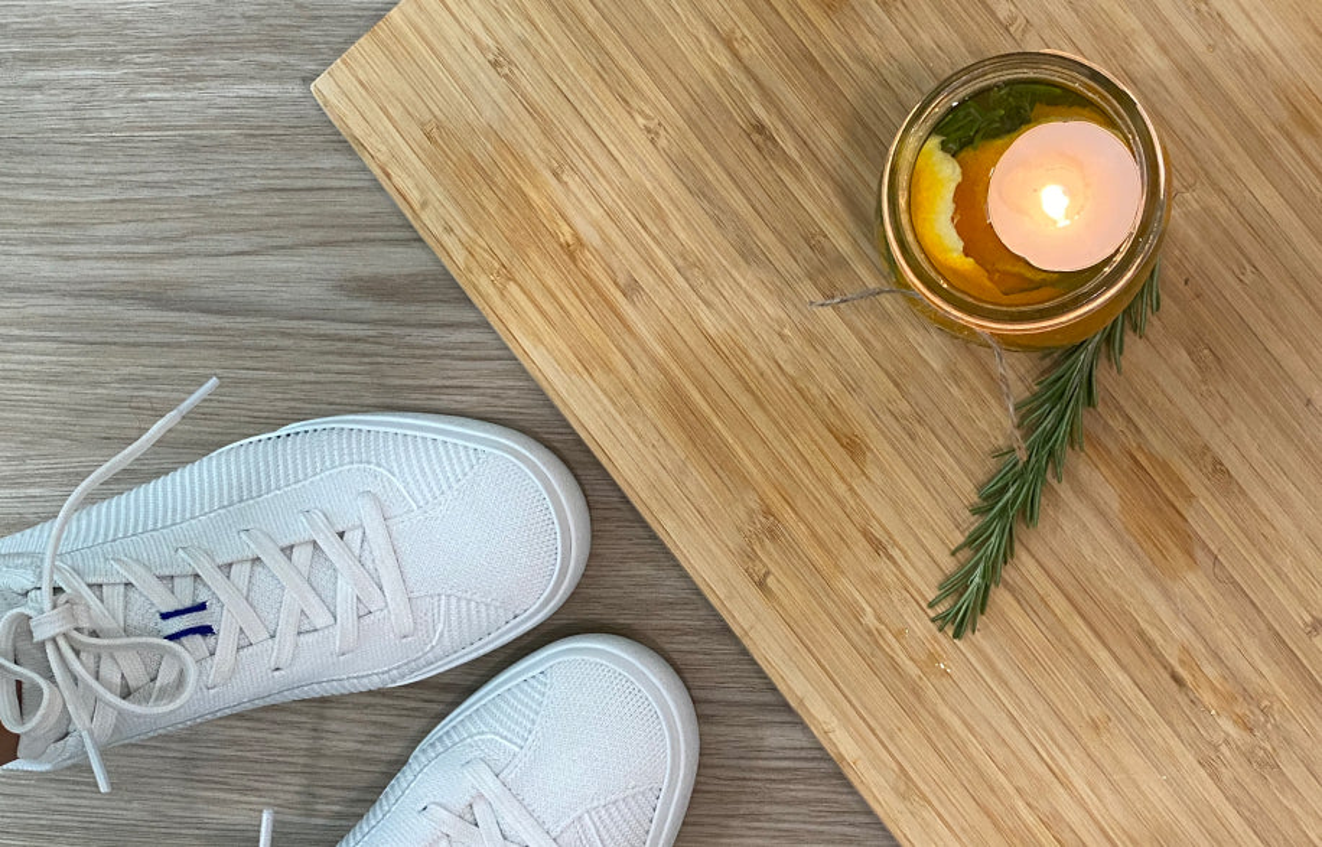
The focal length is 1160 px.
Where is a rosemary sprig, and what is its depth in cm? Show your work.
Pixel: (1041, 461)
Opposite edges: (940, 628), (1153, 267)
Apparent span = sqrt((1153 - 940)^2 + (628 - 267)^2) = 419 px
Physical span ≈ 12.1 cm
Distance = focal length * physical span / apparent span = 1160 * 12.1 / 419 = 33.5 cm
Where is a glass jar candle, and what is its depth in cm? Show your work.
Pixel: (1025, 199)
Opposite edges: (938, 323), (1109, 75)
Apparent span = sqrt((1109 - 938)^2 + (323 - 75)^2) = 301 px
Physical span ≈ 7.2 cm
Distance = focal length * physical span / apparent span = 1160 * 7.2 / 301 = 27.7 cm
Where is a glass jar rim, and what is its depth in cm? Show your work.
Pixel: (1120, 259)
Opposite edges: (909, 284), (1140, 106)
Apparent span = sqrt((1140 - 909)^2 + (284 - 106)^2) = 292 px
Physical span ≈ 7.0 cm
Distance = focal length * physical span / apparent span = 1160 * 7.0 / 292 = 27.8 cm
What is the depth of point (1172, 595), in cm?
33.8
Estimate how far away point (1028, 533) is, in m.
0.342
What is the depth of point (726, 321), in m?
0.354
